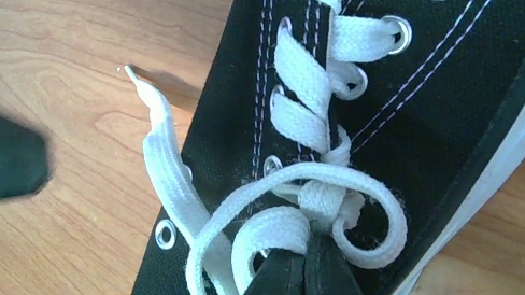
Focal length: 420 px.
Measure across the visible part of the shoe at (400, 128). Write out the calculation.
Physical span ≈ 8.4 cm
Endpoints: (234, 5), (490, 196)
Span in the image = √((490 − 234)² + (196 − 5)²) = 319 px
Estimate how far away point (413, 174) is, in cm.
9.7
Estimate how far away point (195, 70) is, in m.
0.17
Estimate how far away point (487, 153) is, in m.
0.09
